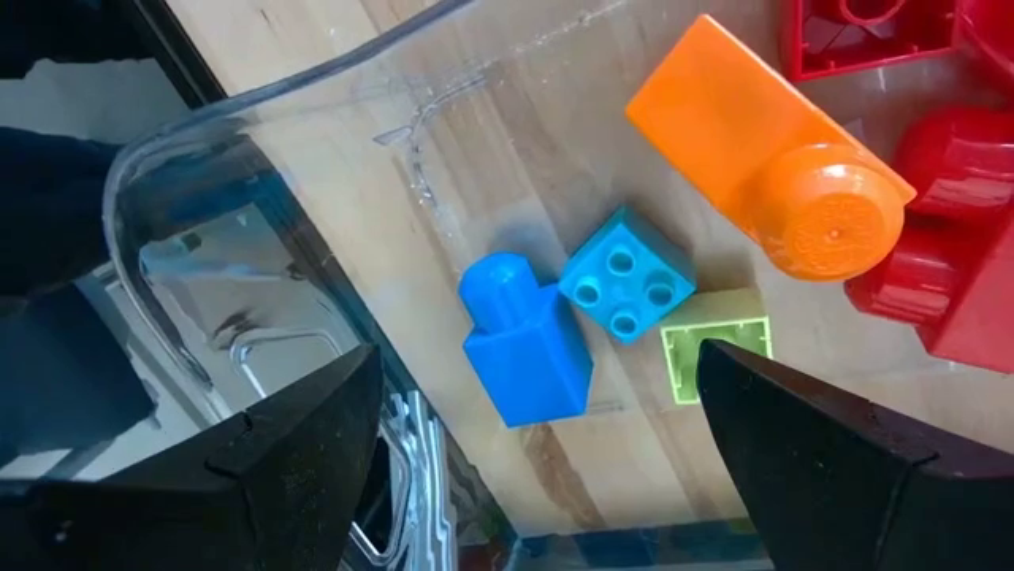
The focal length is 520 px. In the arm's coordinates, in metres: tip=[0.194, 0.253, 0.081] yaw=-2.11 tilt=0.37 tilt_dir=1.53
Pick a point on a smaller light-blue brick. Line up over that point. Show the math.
Smaller light-blue brick: pixel (628, 279)
Spot straight below the gripper: (606, 242)
Gap right in the image ~ 0.009 m
Gap up in the image ~ -0.011 m
Image right, in the arm's axes = (cos(yaw), sin(yaw)) = (cos(-2.11), sin(-2.11)) = (-0.513, -0.858)
Image up, in the arm's axes = (-sin(yaw), cos(yaw)) = (0.858, -0.513)
Move = gap right * image right + gap up * image up = 0.009 * (-0.513, -0.858) + (-0.011) * (0.858, -0.513) = (-0.014, -0.002) m
Goal = tip + move = (0.194, 0.253) + (-0.014, -0.002) = (0.180, 0.251) m
Length of the move = sqrt((-0.014)**2 + (-0.002)**2) = 0.014 m
Already lined up (within 0.02 m)? 0.014 < 0.02, so yes
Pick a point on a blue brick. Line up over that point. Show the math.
Blue brick: pixel (526, 349)
Spot straight below the gripper: (606, 242)
Gap right in the image ~ -0.020 m
Gap up in the image ~ -0.038 m
Image right, in the arm's axes = (cos(yaw), sin(yaw)) = (cos(-2.11), sin(-2.11)) = (-0.513, -0.858)
Image up, in the arm's axes = (-sin(yaw), cos(yaw)) = (0.858, -0.513)
Move = gap right * image right + gap up * image up = -0.020 * (-0.513, -0.858) + (-0.038) * (0.858, -0.513) = (-0.022, 0.037) m
Goal = tip + move = (0.194, 0.253) + (-0.022, 0.037) = (0.172, 0.290) m
Length of the move = sqrt((-0.022)**2 + 0.037**2) = 0.043 m
Already lined up (within 0.02 m)? 0.043 >= 0.02, so no
